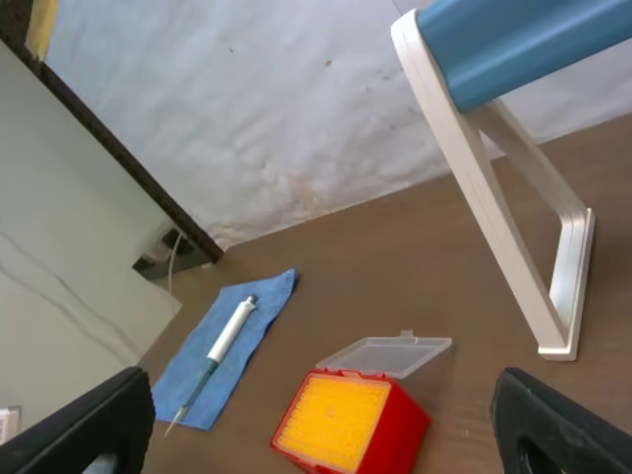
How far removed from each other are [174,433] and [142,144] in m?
0.726

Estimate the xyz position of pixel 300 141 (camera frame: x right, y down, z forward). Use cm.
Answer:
(-2.8, -18.0, 81.5)

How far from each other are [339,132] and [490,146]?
25.5 centimetres

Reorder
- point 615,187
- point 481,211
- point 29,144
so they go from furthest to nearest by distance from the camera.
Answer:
point 29,144
point 615,187
point 481,211

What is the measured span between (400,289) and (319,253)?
0.276 m

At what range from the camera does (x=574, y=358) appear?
13.22 inches

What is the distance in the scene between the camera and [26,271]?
1.664m

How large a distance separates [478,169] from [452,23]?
96 mm

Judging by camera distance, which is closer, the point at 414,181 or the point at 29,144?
the point at 414,181

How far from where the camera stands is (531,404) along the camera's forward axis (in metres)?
0.076

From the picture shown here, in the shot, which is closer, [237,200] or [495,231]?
[495,231]

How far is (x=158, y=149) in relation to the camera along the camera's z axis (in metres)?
1.083

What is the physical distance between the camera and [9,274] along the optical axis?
1.622 m

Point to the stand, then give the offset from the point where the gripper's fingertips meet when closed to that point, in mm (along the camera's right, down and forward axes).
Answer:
[502,145], offset (156, -112, 263)

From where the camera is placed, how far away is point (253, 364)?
0.675 metres

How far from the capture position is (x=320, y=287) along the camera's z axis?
0.709 metres

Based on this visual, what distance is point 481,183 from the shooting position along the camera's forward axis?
0.304m

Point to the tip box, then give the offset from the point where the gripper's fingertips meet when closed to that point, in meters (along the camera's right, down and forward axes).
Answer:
(344,411), offset (0.024, 0.121, 0.286)

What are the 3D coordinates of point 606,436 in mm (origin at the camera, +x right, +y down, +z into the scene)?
(44, 30, 63)
